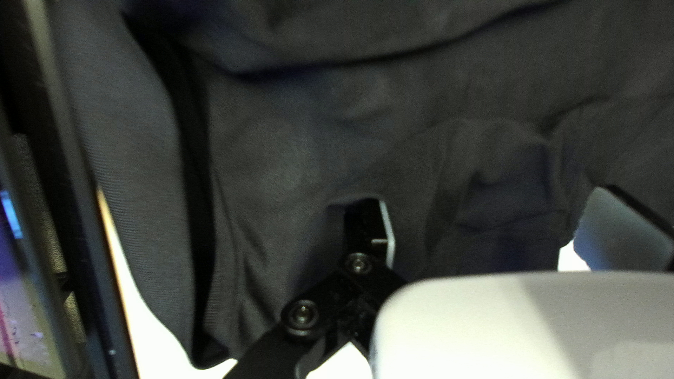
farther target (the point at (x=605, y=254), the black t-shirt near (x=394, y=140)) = the black t-shirt near (x=394, y=140)
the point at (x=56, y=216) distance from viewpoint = 6.6 inches
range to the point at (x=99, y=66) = 5.3 inches
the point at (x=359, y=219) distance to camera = 5.0 inches
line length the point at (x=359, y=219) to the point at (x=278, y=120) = 2.6 inches
